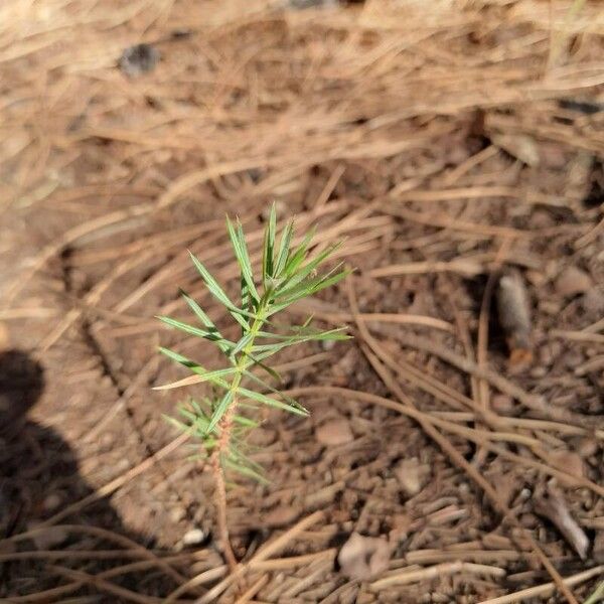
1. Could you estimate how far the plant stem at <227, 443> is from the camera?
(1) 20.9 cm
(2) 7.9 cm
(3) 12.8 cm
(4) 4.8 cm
(1) 20.9 cm
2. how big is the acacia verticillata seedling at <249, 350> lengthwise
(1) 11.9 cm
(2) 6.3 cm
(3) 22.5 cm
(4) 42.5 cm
(2) 6.3 cm
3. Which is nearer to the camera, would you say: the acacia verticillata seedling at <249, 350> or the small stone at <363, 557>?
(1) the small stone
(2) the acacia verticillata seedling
(2) the acacia verticillata seedling
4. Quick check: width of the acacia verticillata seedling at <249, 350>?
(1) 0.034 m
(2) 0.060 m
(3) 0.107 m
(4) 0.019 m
(1) 0.034 m
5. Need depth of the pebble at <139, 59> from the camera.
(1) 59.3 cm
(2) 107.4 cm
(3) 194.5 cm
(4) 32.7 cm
(4) 32.7 cm
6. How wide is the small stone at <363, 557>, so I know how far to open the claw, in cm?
1.0 cm
